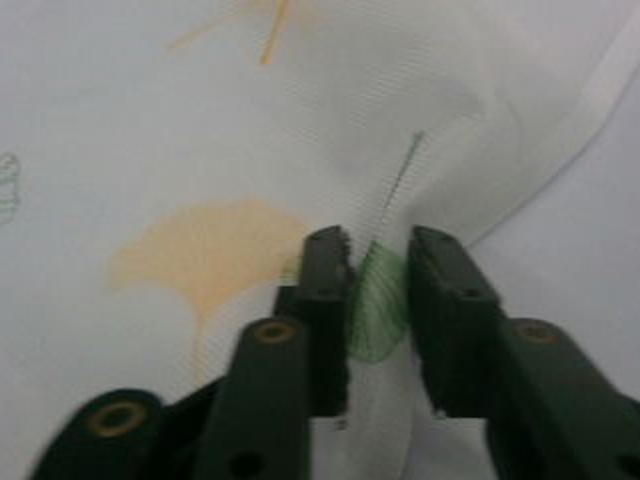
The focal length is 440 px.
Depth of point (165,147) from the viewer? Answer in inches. approx. 5.1 inches
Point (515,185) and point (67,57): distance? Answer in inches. approx. 5.6 inches
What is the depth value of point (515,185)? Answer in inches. approx. 4.0 inches
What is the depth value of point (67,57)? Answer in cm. approx. 14.3 centimeters
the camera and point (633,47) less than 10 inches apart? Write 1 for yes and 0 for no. 1
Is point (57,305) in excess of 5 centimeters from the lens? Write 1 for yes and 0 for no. 1
